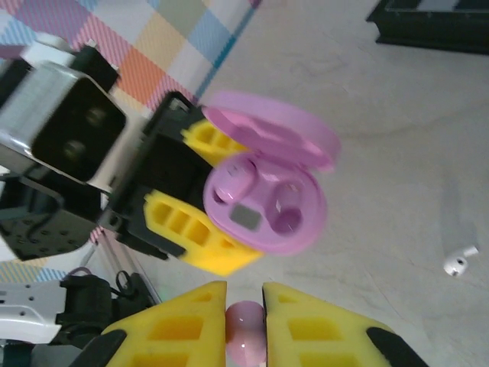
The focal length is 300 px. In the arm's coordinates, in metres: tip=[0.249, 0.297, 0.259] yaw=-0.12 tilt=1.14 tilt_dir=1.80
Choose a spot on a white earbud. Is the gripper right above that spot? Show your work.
White earbud: at (457, 262)
Where the gripper would land: (245, 297)
Offset right in the image ≈ 0.054 m
Offset up in the image ≈ 0.057 m
Image right, in the arm's axes = (cos(yaw), sin(yaw)) = (cos(-0.12), sin(-0.12)) = (0.993, -0.120)
Image up, in the arm's axes = (-sin(yaw), cos(yaw)) = (0.120, 0.993)
Move = offset right × image right + offset up × image up = 0.054 × (0.993, -0.120) + 0.057 × (0.120, 0.993) = (0.060, 0.050) m
Target = tip + move = (0.249, 0.297) + (0.060, 0.050) = (0.309, 0.347) m
Length of the move = √(0.060² + 0.050²) = 0.078 m
Lined up (within 0.02 m)? 0.078 ≥ 0.02, so no
